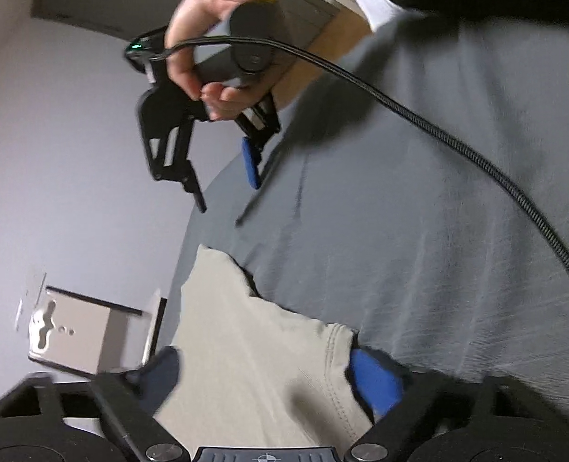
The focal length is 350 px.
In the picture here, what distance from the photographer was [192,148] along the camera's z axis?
6.803 feet

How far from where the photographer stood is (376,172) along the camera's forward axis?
0.189 meters

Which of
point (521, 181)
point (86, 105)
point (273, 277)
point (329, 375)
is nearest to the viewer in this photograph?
point (521, 181)

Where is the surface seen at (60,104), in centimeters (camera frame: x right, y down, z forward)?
(-133.3, -81.3, 171.7)

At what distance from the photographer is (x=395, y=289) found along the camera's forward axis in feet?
0.485

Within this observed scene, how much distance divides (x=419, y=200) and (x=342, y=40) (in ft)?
5.928

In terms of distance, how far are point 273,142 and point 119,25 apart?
2.389 m

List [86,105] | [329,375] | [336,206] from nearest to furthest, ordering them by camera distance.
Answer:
[329,375] < [336,206] < [86,105]

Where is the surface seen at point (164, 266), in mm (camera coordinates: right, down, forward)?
(-626, 179, 1748)

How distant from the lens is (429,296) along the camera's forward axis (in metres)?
0.129

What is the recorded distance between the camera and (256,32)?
198 mm

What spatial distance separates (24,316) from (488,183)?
1809 millimetres

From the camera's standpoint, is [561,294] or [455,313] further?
[455,313]

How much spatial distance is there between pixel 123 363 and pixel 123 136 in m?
1.273

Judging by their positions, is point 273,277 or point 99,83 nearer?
point 273,277

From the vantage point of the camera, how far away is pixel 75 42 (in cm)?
188.4

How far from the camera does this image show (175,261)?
70.37 inches

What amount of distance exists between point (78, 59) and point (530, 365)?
2590 millimetres

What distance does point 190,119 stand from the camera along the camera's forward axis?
0.302 m

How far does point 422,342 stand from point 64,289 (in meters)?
1.694

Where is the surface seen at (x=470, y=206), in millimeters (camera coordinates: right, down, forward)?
(74, -11, 125)

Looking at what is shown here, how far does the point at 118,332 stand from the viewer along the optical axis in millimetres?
1479

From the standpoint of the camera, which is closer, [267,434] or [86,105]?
[267,434]
